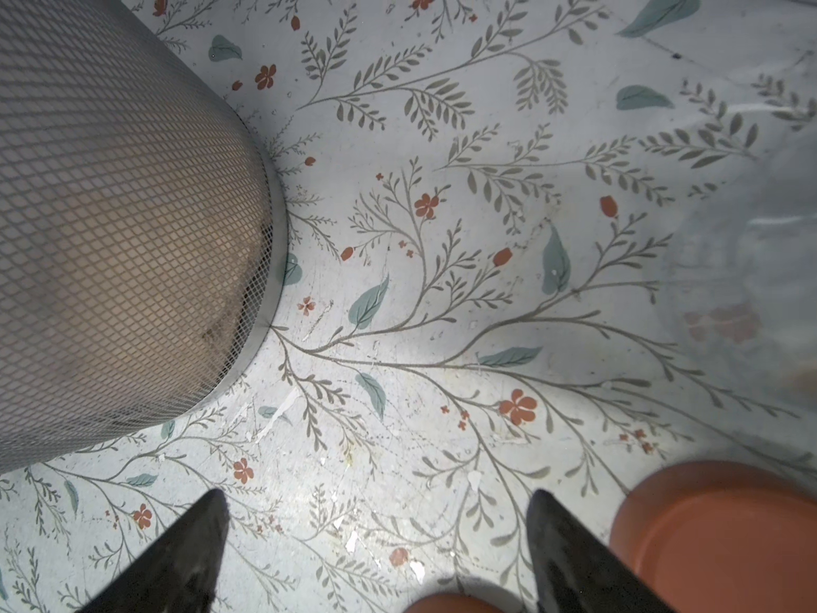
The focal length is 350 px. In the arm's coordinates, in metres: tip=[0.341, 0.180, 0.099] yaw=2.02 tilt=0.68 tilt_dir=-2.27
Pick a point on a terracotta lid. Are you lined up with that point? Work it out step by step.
Terracotta lid: pixel (751, 557)
Spot straight below the gripper: (438, 443)
Offset right in the image ~ 0.111 m
Offset up in the image ~ -0.025 m
Image right, in the arm's axes = (cos(yaw), sin(yaw)) = (cos(2.02), sin(2.02)) = (-0.434, 0.901)
Image up, in the arm's axes = (-sin(yaw), cos(yaw)) = (-0.901, -0.434)
Move = offset right * image right + offset up * image up = 0.111 * (-0.434, 0.901) + (-0.025) * (-0.901, -0.434) = (-0.026, 0.111) m
New position = tip + move = (0.341, 0.180) + (-0.026, 0.111) = (0.315, 0.291) m
Length of the move = sqrt((-0.026)**2 + 0.111**2) = 0.114 m
Lined up (within 0.02 m)? 0.114 >= 0.02, so no
